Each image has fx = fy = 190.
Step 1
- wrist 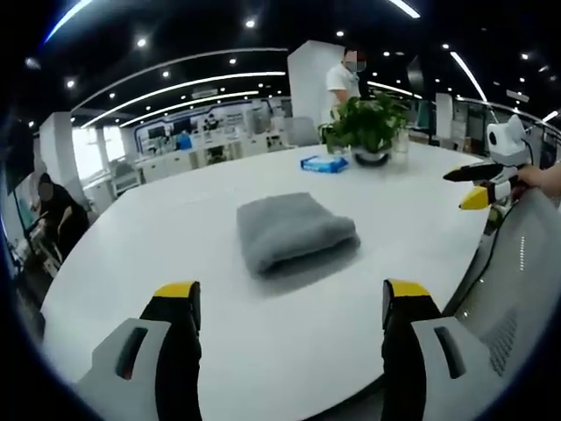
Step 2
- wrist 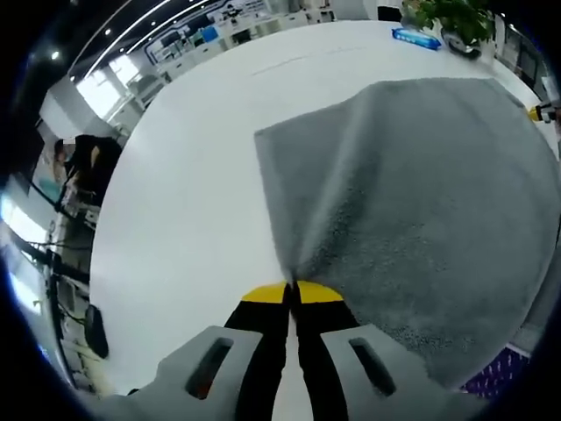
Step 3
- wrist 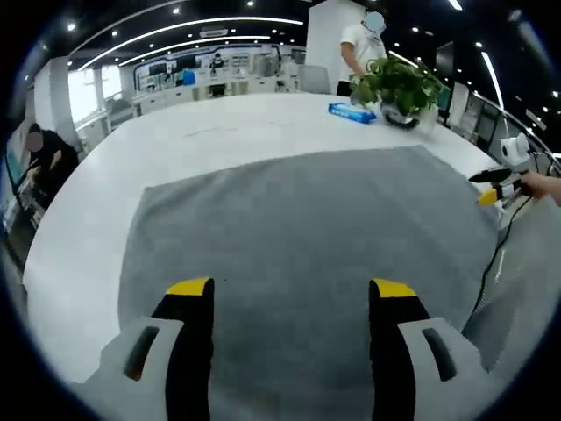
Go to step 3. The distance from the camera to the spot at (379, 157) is 35.0 centimetres.
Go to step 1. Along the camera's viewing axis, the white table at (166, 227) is 40.4 centimetres out.
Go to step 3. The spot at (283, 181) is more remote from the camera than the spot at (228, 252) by 9.4 centimetres.
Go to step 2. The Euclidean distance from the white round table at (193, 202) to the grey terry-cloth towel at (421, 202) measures 22.1 centimetres.
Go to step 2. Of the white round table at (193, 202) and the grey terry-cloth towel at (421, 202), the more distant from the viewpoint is the white round table.
